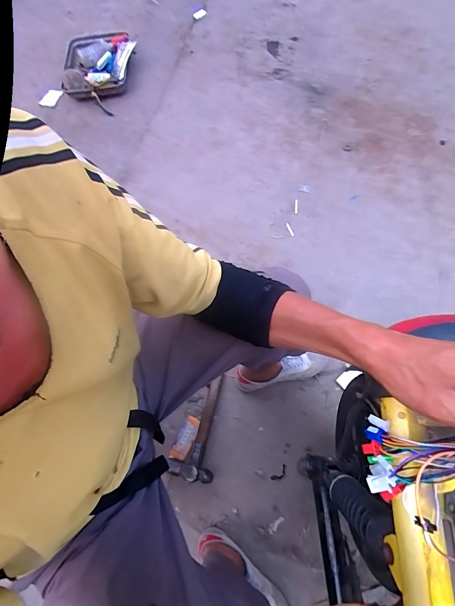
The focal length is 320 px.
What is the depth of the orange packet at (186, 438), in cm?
89.9
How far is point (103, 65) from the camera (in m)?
1.29
